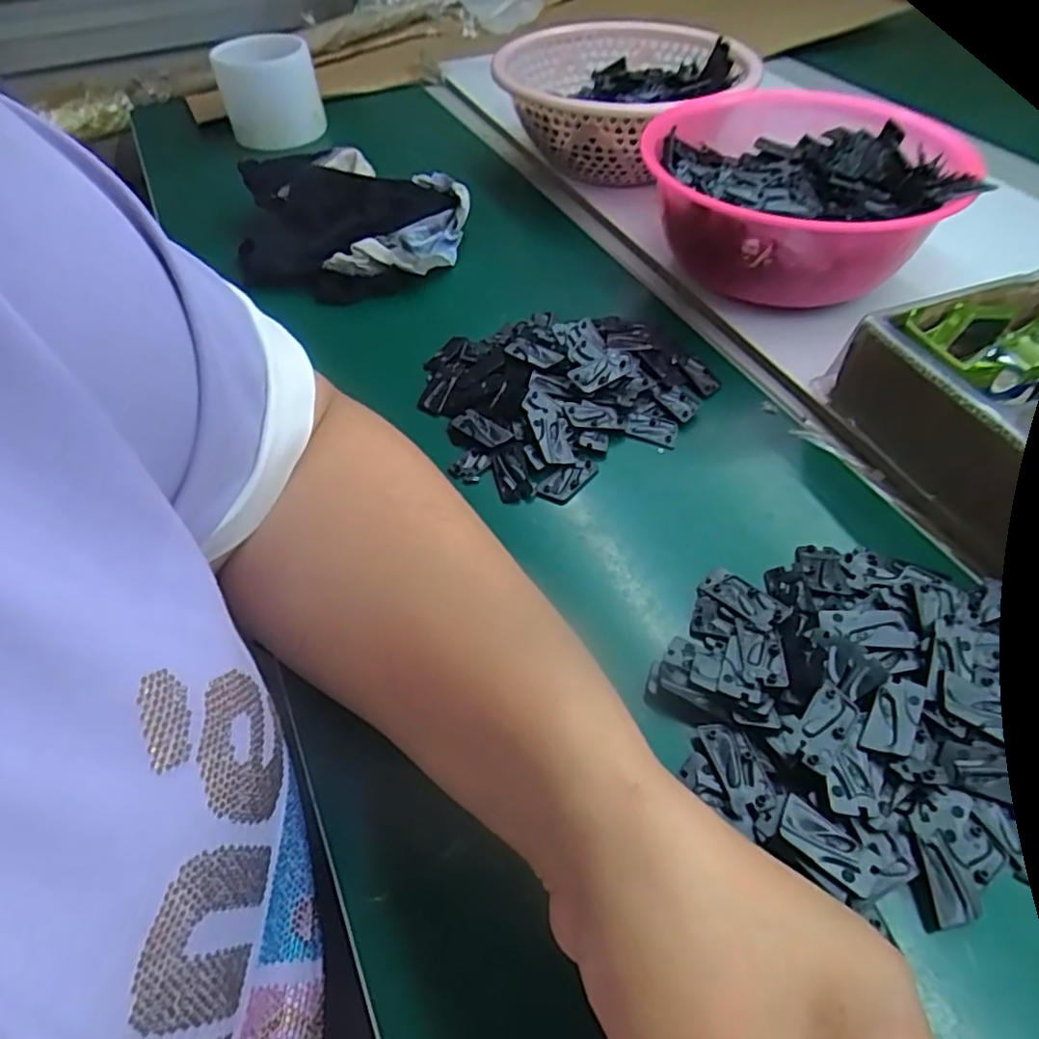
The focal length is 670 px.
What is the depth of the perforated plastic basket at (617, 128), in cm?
55.6
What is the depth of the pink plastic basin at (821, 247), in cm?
43.3
